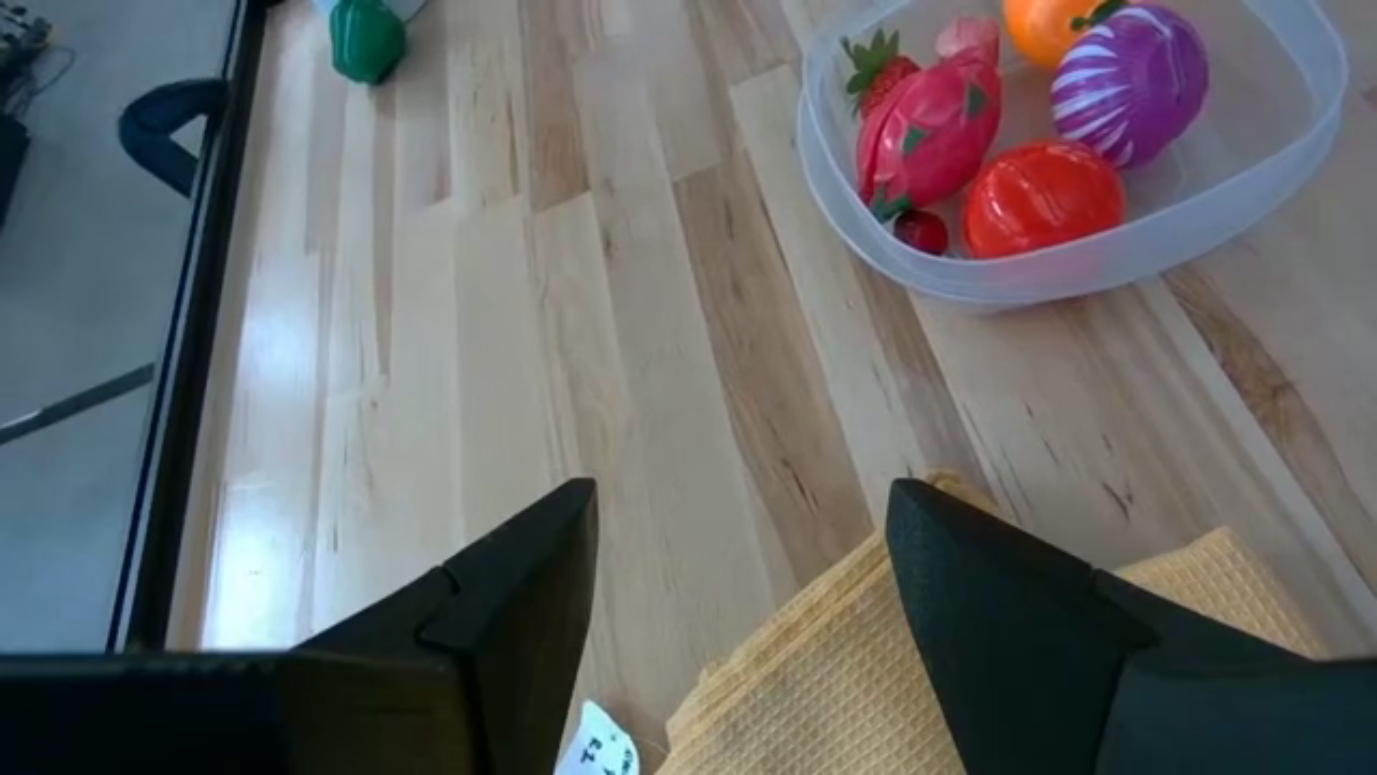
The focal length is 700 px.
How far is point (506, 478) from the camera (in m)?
0.333
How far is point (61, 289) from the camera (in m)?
2.295
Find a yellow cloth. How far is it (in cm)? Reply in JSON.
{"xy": [814, 702], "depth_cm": 21.4}
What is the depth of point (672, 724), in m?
0.237
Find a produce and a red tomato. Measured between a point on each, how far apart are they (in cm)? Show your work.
Produce: at (1130, 85), depth ≈ 24.5 cm
Red tomato: at (1044, 196), depth ≈ 25.1 cm
Offset across the image ≈ 4.7 cm
Depth offset = 25.1 - 24.5 = 0.6 cm
Straight-line distance = √(offset across the image² + depth offset²) = √(4.7² + 0.6²) = 4.7 cm
